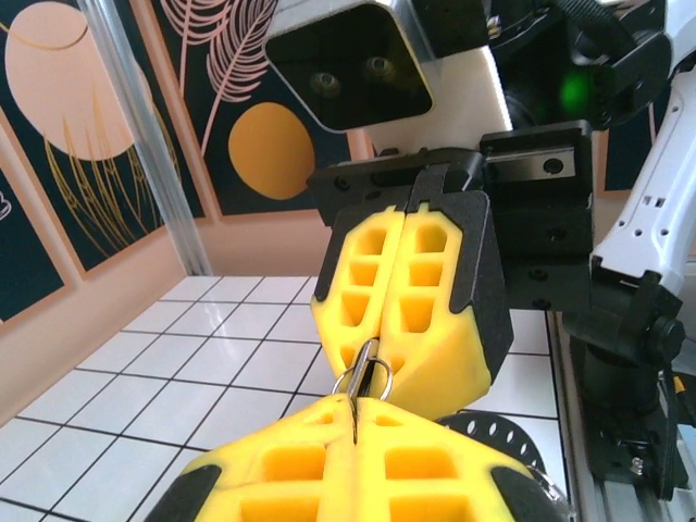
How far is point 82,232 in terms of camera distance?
0.74m

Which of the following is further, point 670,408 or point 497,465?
point 670,408

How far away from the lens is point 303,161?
78.7 centimetres

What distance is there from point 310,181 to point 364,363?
85mm

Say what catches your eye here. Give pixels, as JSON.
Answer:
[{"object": "keyring", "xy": [389, 380]}]

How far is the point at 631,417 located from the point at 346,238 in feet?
1.32

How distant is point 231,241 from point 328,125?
82.0cm

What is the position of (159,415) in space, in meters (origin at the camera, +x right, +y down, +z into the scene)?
(-0.239, 0.195, 0.547)

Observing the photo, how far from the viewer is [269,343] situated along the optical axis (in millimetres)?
646

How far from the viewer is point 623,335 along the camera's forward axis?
0.36 metres

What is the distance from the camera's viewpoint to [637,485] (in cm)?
36.0

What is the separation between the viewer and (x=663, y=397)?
41.7cm

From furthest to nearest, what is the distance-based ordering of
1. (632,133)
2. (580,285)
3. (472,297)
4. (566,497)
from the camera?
(632,133), (566,497), (580,285), (472,297)

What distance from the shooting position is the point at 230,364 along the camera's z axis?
61.7 cm

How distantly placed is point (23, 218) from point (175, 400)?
37.5 centimetres

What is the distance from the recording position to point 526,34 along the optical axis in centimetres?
18.9

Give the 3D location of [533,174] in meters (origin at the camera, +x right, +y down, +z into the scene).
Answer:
(0.063, -0.030, 0.144)

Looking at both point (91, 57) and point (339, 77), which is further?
point (91, 57)
